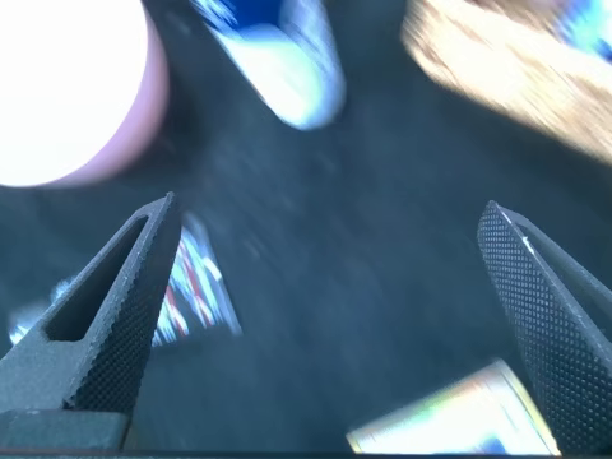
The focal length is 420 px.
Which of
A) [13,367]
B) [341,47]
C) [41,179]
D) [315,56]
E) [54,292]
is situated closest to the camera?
[13,367]

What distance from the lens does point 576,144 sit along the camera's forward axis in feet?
0.77

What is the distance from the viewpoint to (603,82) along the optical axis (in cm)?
17.7

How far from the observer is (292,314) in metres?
0.26

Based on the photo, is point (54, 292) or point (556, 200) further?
point (54, 292)

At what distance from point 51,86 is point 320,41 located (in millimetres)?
223

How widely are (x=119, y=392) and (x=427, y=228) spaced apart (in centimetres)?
19.9

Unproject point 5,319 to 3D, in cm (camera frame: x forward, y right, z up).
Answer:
(30.2, -22.5, -6.7)

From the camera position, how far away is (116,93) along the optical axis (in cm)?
29.6

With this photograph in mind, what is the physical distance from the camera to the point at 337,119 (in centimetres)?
26.7

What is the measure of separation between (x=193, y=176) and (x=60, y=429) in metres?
0.23

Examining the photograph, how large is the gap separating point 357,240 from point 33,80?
0.26 metres

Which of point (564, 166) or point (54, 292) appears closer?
point (564, 166)

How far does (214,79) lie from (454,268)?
0.20 meters

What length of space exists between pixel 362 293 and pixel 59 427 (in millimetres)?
202

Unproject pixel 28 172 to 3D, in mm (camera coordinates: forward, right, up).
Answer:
(253, -173, 35)

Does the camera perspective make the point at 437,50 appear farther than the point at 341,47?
No

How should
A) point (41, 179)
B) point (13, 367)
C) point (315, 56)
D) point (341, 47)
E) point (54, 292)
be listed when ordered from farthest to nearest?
point (54, 292)
point (341, 47)
point (41, 179)
point (315, 56)
point (13, 367)

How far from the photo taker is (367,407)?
9.56 inches

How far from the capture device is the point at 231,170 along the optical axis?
0.915 feet

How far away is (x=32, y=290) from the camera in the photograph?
30.0 cm

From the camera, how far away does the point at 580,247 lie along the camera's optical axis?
22.8 cm

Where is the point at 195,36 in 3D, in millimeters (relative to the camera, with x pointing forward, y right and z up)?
(297, -80, 139)
